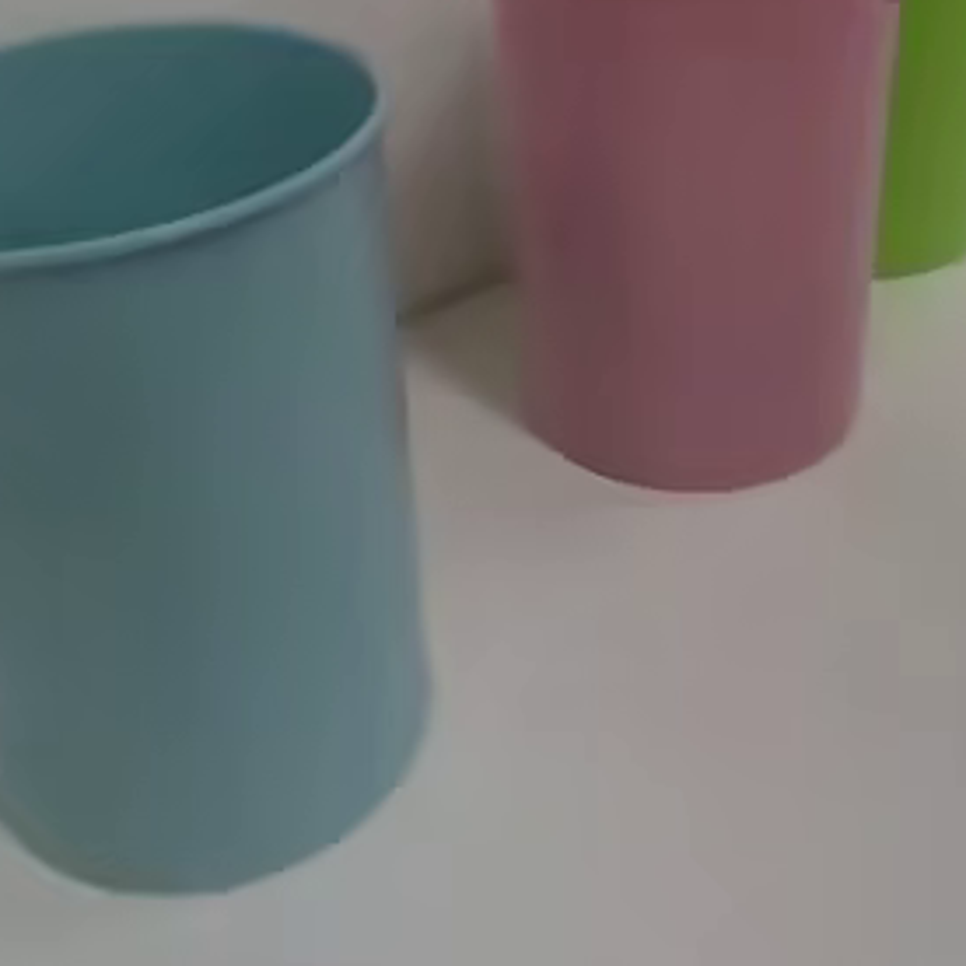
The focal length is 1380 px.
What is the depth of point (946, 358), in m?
0.64
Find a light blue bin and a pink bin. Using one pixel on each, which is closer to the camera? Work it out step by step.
Light blue bin: at (127, 460), depth ≈ 33.0 cm
Pink bin: at (698, 183), depth ≈ 49.6 cm
Compare the depths: 33.0 < 49.6
Closer: light blue bin
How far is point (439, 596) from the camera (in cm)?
52.0
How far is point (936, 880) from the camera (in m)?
0.39
